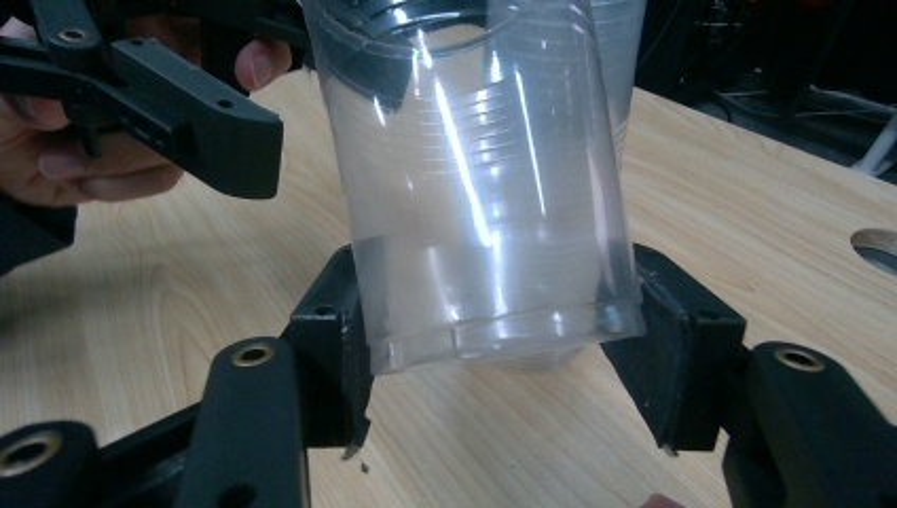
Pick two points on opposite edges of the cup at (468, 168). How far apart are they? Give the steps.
True span ≈ 4.9 cm
Edge pixels: (346, 190), (613, 144)
Span in pixels = sqrt((613 - 346)^2 + (190 - 144)^2) = 271 px
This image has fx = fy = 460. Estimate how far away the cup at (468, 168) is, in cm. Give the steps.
Distance = focal length * true span / span in pixels = 460 * 4.9 / 271 = 8.3 cm
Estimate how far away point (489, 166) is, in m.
0.08
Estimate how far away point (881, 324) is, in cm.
25.9
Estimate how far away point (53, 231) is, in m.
0.23
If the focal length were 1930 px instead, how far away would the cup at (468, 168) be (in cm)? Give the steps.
Distance = focal length * true span / span in pixels = 1930 * 4.9 / 271 = 34.9 cm
